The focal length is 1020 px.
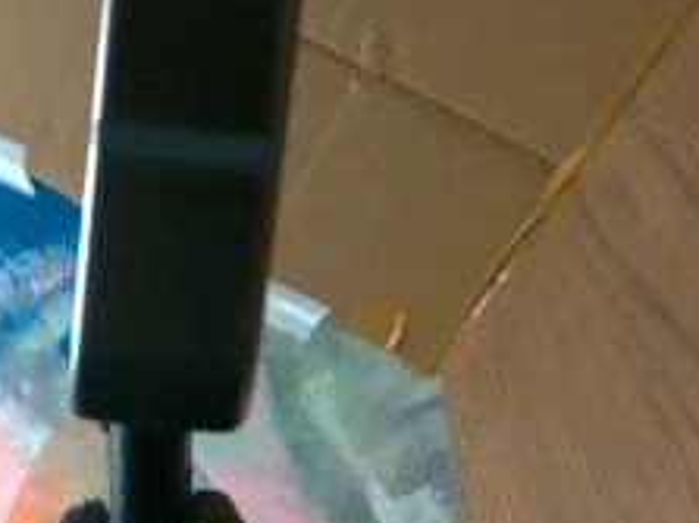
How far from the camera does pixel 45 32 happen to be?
2.557 feet

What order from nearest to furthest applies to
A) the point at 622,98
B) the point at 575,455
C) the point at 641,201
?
the point at 575,455 → the point at 641,201 → the point at 622,98

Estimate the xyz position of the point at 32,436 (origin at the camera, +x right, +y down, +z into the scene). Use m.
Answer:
(-0.310, 0.174, 0.971)

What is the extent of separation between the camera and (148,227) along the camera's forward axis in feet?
0.23

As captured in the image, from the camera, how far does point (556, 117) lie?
81.9cm

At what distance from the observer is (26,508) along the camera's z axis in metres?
1.01

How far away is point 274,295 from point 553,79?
28.6 cm

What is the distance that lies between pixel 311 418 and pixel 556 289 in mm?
292

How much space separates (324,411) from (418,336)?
117mm

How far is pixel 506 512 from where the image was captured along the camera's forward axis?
0.67 m

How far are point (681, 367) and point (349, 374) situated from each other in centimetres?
40.0

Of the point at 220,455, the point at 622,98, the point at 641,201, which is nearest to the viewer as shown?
the point at 641,201

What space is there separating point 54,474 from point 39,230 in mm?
270

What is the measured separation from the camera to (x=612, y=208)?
0.74 meters

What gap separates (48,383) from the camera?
94.2cm

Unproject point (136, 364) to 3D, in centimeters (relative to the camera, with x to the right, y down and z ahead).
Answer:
(-1.6, 0.8, 7.4)

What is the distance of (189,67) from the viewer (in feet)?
0.22

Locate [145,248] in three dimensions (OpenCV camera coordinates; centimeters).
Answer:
(-1.4, -0.1, 7.0)

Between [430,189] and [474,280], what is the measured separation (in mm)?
90

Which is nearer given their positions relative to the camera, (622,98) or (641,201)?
(641,201)

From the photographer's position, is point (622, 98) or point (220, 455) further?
point (220, 455)

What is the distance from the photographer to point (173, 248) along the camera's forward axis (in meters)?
0.07
